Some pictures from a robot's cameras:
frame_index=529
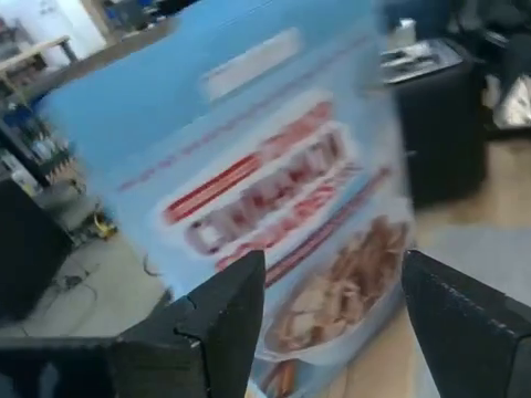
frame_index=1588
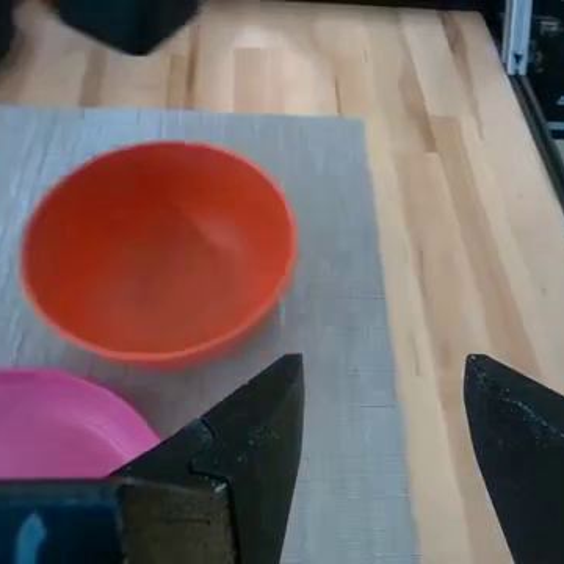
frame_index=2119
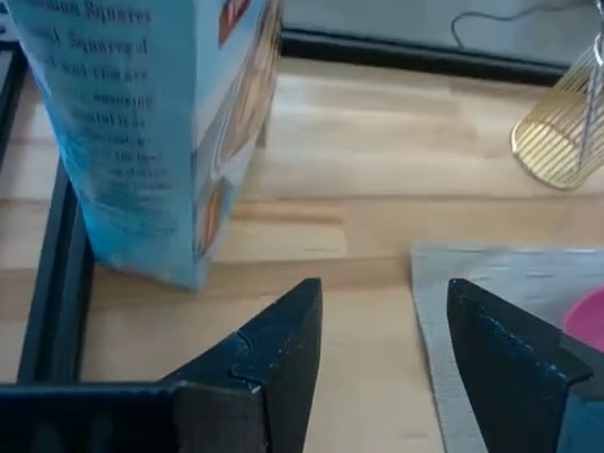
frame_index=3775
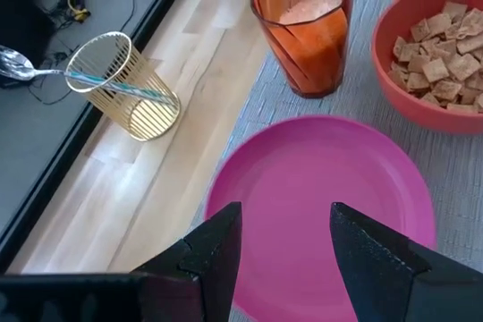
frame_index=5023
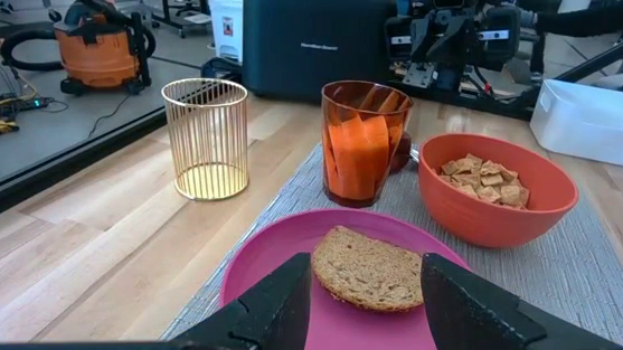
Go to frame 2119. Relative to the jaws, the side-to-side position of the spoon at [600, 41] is 17.5 cm to the right.
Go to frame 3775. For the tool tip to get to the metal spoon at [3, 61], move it 24.8 cm to the left, 5.4 cm up and 18.4 cm forward.
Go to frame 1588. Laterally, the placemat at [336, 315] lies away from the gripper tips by 1.4 cm to the left.
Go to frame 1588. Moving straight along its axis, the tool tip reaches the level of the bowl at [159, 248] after 24.2 cm.
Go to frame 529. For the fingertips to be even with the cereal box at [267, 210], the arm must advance 10.3 cm.
